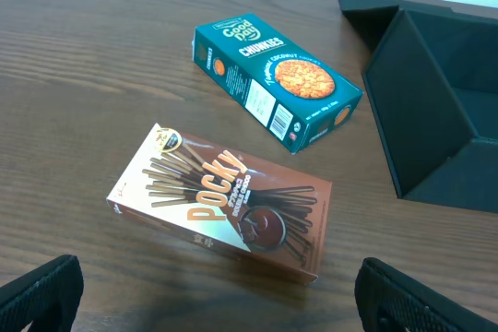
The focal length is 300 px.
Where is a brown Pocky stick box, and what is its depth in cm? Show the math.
Position in the image: (243, 206)
Edges: (127, 168), (324, 235)
Size in the image = √((324 - 127)² + (235 - 168)²) = 208 px
Physical size ≈ 14.4 cm
Depth = focal length × physical size / size in the image = 300 × 14.4 / 208 = 20.8 cm
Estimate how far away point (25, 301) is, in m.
0.069
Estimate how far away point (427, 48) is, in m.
0.252
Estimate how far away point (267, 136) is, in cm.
28.2
